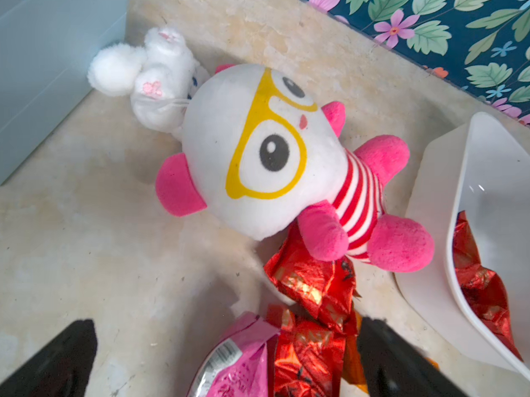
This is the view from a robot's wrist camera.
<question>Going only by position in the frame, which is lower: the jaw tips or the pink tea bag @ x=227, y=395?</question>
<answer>the pink tea bag @ x=227, y=395</answer>
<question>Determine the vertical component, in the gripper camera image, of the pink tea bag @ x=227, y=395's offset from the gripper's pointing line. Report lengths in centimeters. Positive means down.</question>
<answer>9.8</answer>
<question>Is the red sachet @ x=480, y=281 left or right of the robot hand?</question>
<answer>right</answer>
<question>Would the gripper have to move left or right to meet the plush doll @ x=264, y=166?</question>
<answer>right</answer>
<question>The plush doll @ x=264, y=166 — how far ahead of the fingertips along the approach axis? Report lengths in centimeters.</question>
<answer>9.1</answer>
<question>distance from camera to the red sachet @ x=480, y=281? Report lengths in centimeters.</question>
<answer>28.5</answer>
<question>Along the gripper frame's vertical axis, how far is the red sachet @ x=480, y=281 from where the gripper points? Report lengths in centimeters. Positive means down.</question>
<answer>13.2</answer>
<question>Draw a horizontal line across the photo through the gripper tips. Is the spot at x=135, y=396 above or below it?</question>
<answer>below</answer>
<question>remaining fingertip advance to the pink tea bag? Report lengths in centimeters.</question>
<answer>3.1</answer>
